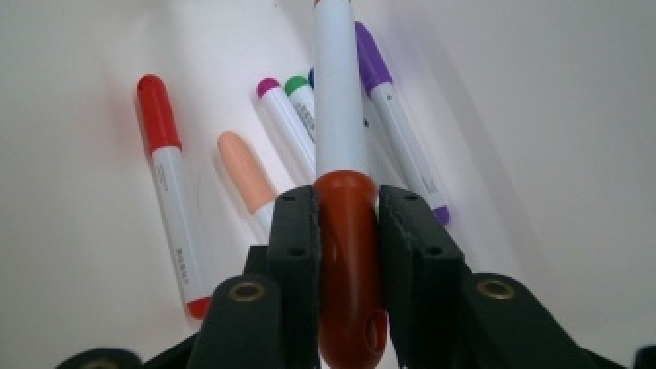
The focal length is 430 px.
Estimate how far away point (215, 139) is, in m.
0.245
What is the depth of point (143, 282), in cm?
18.7
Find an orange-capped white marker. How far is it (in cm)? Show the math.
Location: (239, 159)
Endpoints: (236, 189), (264, 174)
Size in the image = √((264 - 236)² + (189 - 174)²) = 32 px
Actual size ≈ 1.7 cm
Distance = focal length × actual size / size in the image = 430 × 1.7 / 32 = 22.8 cm
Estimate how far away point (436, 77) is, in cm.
23.3
